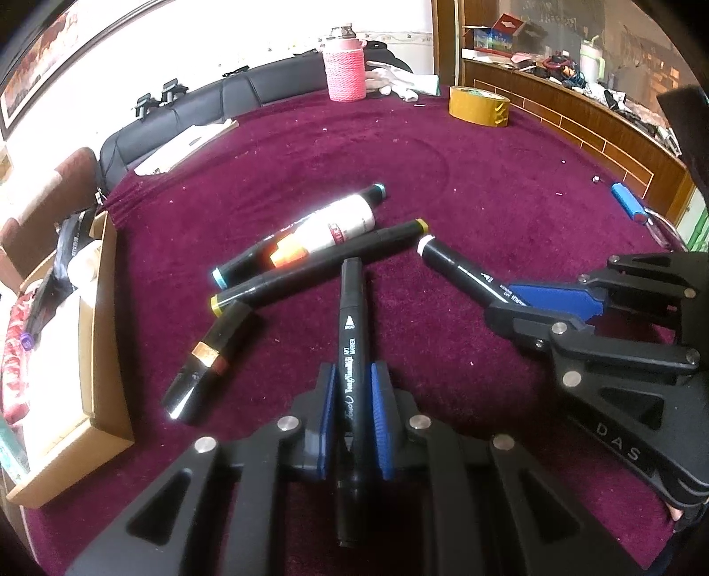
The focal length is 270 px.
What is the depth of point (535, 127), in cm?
34.5
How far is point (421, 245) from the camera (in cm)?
16.0
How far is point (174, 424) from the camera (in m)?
0.115
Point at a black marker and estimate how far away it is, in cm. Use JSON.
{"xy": [442, 258], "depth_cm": 15.0}
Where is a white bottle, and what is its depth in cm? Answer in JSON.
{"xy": [343, 220], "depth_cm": 16.5}
